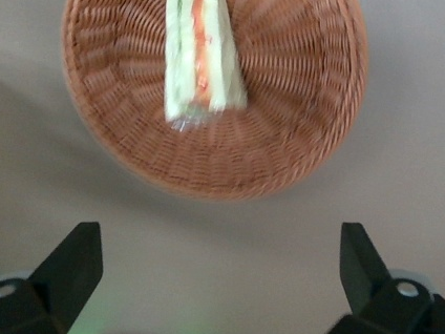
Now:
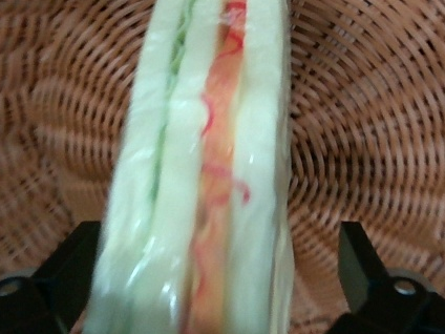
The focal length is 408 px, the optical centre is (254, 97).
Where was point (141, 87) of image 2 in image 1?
[169, 17]
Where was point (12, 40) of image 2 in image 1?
[106, 20]
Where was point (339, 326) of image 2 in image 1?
on the gripper
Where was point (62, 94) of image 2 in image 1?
[130, 42]
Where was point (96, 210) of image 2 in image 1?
[153, 100]
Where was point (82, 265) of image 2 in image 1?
on the gripper
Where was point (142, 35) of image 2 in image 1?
[162, 7]
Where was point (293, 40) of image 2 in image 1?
out of view
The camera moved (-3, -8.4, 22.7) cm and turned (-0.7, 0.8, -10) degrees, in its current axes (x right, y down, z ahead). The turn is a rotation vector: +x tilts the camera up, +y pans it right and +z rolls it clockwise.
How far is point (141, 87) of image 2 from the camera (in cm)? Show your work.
Match in image 1: (169, 17)
Lens distortion: small
With the camera's turn undone = (169, 17) rotated by (0.7, -0.8, 10) degrees = (179, -3)
Disparity in y = -3 - 87 = -90 px
Pixels from centre = -3 - 97 = -100 px
Depth = (focal length * move down - pixels from centre * move ahead) / disparity = (408 * (-8.4) - (-100) * 22.7) / (-90) = (-3427.2 - (-2270)) / (-90) = -1157.2 / (-90) = 12.9 cm
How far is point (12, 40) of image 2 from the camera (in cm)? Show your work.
Match in image 1: (106, 20)
Lens distortion: small
With the camera's turn undone = (106, 20) rotated by (0.7, -0.8, 10) degrees = (115, -11)
Disparity in x = 115 - 12 = 103 px
Pixels from centre = 115 - 254 = -139 px
Depth = (focal length * move right - pixels from centre * move ahead) / disparity = (408 * (-3) - (-139) * 22.7) / 103 = (-1224 - (-3155.3)) / 103 = 1931.3 / 103 = 18.8 cm
